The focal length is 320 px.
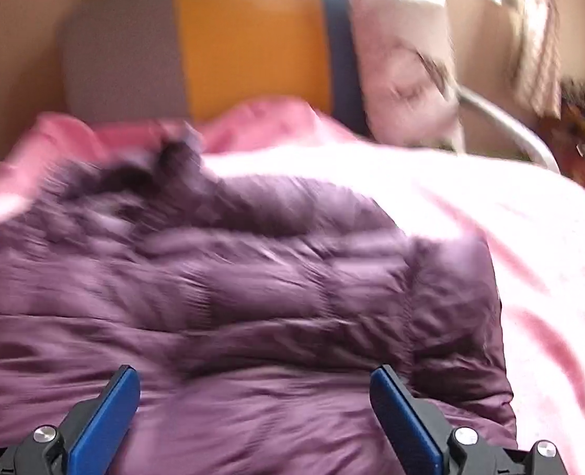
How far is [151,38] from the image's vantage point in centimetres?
64.2

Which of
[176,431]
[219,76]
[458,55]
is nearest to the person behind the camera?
[176,431]

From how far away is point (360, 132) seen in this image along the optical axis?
80.2 centimetres

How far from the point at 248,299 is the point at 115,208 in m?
0.13

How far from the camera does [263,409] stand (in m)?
0.11

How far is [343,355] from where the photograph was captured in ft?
0.43

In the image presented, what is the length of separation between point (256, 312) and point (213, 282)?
0.03 meters

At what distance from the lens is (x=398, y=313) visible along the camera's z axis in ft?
0.46

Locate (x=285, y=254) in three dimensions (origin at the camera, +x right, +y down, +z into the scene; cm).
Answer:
(-0.3, 0.9, 16.5)

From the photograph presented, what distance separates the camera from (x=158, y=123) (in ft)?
2.38

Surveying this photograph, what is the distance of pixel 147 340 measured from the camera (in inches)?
5.17

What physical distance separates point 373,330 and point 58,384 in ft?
0.47

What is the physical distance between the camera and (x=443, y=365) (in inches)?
4.87

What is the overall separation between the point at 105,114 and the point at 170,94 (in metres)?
0.19

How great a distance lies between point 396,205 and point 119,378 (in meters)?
0.21

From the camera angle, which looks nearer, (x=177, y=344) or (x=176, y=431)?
(x=176, y=431)

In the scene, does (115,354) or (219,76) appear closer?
(115,354)

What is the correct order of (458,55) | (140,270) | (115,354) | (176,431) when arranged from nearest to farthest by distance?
1. (176,431)
2. (115,354)
3. (140,270)
4. (458,55)

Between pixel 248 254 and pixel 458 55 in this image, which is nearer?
pixel 248 254

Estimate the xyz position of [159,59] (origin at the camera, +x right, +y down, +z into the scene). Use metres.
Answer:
(-0.311, -0.462, 0.668)

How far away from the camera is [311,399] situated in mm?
117

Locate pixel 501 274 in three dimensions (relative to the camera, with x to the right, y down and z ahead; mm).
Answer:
(144, 19, 186)

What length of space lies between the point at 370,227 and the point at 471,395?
107 mm
